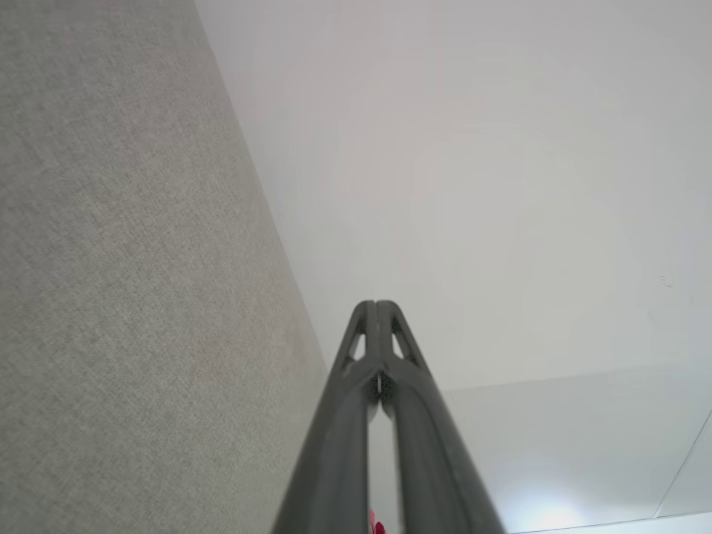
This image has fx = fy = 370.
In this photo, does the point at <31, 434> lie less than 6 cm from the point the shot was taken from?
no
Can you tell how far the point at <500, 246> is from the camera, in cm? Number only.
62.1
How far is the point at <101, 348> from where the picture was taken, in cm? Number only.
17.4
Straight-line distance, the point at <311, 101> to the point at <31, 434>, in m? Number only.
0.491
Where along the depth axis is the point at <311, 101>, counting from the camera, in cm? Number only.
52.3
